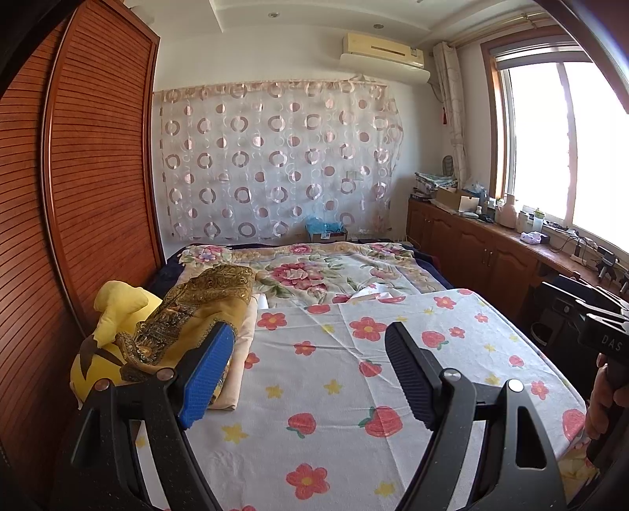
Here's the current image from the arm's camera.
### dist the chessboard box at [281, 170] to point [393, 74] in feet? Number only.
Not found

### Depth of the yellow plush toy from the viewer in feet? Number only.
1.4

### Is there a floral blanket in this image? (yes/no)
Yes

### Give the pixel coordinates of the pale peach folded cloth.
[240, 369]

